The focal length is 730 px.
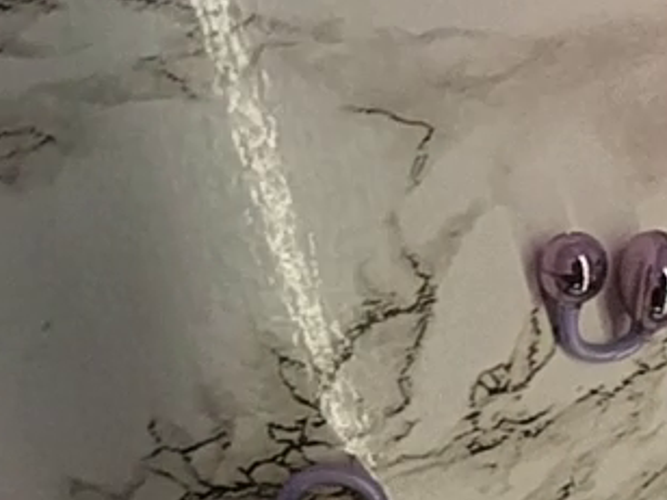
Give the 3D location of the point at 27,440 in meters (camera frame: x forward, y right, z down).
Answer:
(0.115, -0.052, 0.034)

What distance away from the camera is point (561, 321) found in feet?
0.432

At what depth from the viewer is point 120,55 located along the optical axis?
11.7cm

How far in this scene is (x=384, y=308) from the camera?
0.128 metres

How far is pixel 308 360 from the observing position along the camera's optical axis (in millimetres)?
125

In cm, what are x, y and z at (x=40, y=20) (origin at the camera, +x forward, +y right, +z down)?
(11.4, -5.0, -3.9)

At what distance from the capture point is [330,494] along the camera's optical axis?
0.415 ft

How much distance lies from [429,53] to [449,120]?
0.013 meters

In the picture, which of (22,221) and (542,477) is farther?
(542,477)

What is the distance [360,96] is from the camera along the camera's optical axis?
12.6 centimetres

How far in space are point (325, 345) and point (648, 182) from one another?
0.072 m

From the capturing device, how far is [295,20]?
0.123m

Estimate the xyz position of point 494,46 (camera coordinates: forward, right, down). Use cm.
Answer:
(13.1, 3.1, -3.7)

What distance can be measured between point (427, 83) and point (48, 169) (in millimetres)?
68

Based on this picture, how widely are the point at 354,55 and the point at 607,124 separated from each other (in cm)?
5.3

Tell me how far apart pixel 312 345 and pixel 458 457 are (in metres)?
0.035

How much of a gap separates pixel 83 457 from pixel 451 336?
6.8 centimetres

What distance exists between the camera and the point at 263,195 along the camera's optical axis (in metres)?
0.123

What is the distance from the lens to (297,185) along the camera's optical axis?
0.124 m
